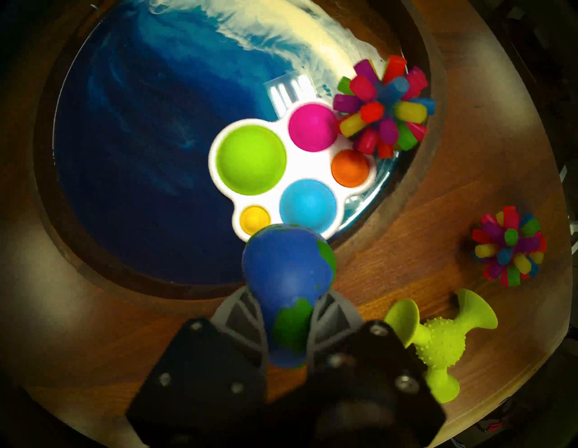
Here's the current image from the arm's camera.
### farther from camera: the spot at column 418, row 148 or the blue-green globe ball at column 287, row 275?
The spot at column 418, row 148.

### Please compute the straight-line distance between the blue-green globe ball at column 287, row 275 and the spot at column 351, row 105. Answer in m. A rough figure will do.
Around 0.13 meters.

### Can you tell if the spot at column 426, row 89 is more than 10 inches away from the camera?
No.

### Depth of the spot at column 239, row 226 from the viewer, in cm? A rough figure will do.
Around 18 centimeters.

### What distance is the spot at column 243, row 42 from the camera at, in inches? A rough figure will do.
Around 7 inches.

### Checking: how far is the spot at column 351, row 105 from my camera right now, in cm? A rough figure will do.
Around 15 centimeters.

